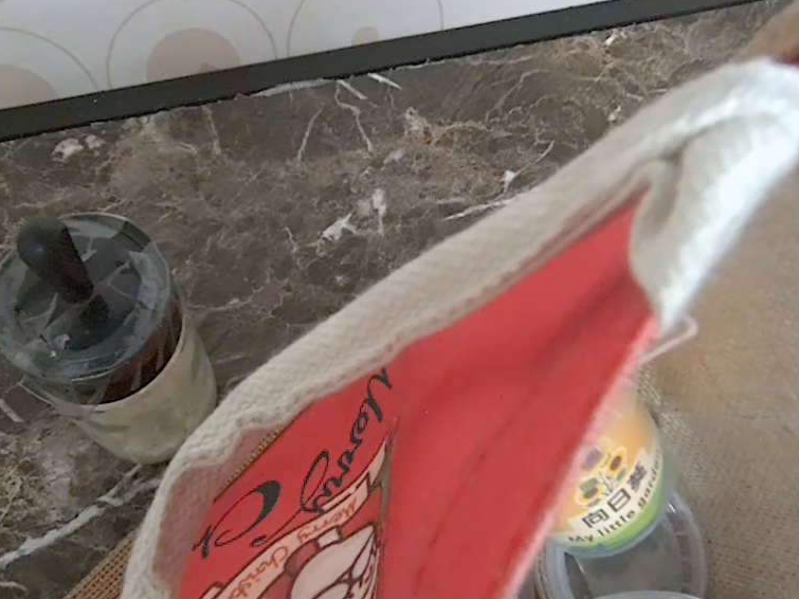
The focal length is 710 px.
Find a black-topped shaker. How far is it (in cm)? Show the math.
Position in the image: (94, 336)
Opposite edges: (45, 399), (166, 262)
Span in the image = sqrt((166 - 45)**2 + (399 - 262)**2) = 183 px
Real span ~ 6.1 cm
Distance = focal length * real span / span in the image = 710 * 6.1 / 183 = 23.7 cm
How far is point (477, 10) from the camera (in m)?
0.467
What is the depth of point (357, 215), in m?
0.397
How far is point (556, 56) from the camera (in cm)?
44.5
